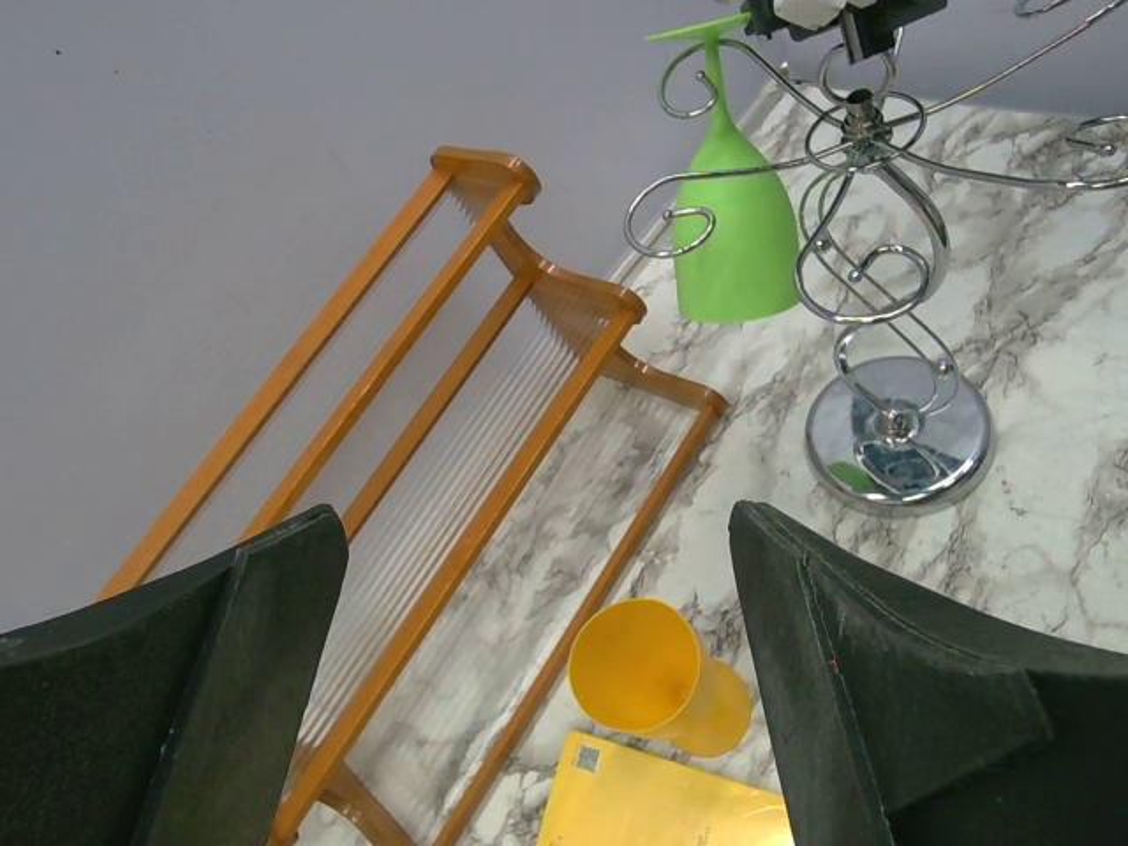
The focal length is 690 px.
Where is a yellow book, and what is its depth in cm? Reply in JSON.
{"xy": [617, 794], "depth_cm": 53.1}
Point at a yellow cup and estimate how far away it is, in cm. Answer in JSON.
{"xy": [644, 677], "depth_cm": 48.9}
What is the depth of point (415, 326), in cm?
46.6
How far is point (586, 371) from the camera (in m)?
0.561
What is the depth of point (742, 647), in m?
0.560
